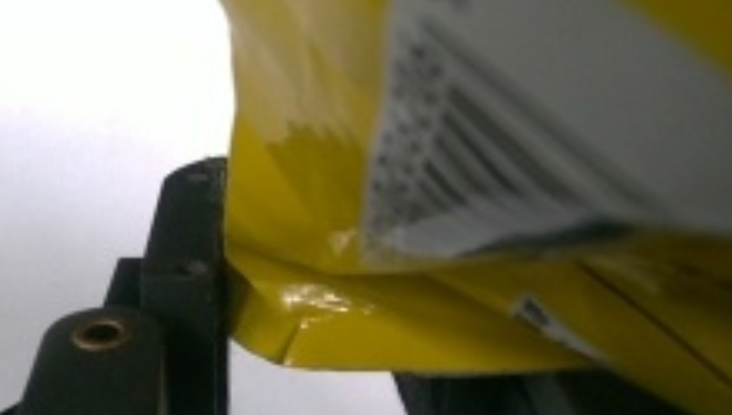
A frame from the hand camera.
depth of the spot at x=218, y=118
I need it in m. 0.283 m
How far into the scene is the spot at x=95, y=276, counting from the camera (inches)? 9.2 in
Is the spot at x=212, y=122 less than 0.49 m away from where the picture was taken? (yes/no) Yes
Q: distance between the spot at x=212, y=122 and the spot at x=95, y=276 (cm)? 8.0 cm
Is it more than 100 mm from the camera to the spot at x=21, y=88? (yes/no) Yes
